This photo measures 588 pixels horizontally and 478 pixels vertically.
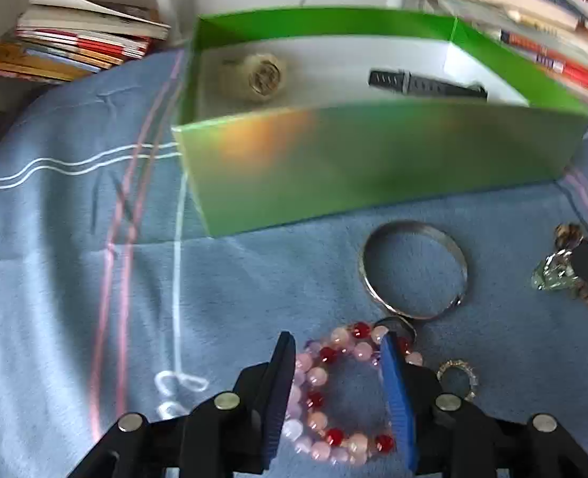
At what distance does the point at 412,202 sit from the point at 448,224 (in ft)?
0.088

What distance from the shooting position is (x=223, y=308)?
0.154 metres

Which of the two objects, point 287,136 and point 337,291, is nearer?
point 287,136

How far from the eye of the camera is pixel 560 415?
0.346 ft

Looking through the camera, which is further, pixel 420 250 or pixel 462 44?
pixel 462 44

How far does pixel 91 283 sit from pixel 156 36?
355 mm

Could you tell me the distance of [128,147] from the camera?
239 mm

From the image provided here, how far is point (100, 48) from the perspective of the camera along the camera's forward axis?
323 mm

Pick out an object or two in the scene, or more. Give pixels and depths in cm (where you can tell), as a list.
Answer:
- green box (380, 160): 15.7 cm
- silver bangle (414, 269)
- small sparkly ring (459, 375)

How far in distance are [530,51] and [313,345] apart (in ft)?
1.512

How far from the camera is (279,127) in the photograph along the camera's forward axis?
0.130m

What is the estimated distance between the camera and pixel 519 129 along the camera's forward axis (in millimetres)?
154

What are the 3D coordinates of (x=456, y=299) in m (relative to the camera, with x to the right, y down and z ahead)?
(0.081, 0.030, 0.148)

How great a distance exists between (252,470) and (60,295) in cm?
16.3

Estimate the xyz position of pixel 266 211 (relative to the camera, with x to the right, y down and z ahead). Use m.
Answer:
(-0.015, -0.014, 0.171)

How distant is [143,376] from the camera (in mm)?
133

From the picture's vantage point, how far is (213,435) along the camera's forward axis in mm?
63

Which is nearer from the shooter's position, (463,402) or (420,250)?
(463,402)
